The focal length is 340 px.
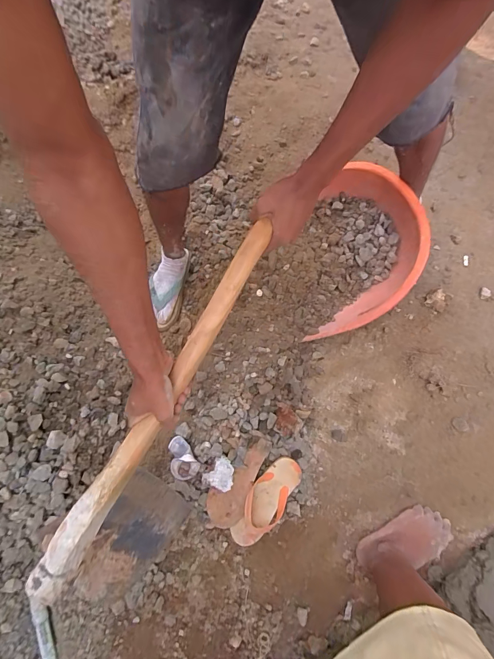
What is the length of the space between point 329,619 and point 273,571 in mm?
163

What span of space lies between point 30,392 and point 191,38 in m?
0.766

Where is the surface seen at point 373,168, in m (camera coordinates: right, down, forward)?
(0.331, -0.422, 0.877)

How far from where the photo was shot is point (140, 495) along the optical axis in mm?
652

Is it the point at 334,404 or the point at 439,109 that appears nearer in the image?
the point at 439,109

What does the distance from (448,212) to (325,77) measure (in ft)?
2.169

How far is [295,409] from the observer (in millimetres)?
880

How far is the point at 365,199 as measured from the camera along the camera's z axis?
3.156 feet

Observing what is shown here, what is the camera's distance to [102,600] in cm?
47.7

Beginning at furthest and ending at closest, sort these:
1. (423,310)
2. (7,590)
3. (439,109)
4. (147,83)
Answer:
(423,310), (7,590), (439,109), (147,83)

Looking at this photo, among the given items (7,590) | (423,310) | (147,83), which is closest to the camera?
(147,83)

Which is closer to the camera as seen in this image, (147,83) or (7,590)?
(147,83)

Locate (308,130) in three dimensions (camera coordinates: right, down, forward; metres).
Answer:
(0.211, -0.682, 1.151)

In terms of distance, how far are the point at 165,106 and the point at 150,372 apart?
39.3 cm

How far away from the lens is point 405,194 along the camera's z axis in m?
0.837

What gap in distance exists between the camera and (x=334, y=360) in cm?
92.7

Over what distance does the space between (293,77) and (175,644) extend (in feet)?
5.713

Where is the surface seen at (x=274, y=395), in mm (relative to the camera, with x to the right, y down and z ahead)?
(71, 169, 854)

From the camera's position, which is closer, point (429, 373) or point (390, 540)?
point (390, 540)

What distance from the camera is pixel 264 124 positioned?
1.163m

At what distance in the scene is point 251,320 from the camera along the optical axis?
3.041ft

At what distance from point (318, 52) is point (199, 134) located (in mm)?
1050

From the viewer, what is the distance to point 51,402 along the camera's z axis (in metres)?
0.786
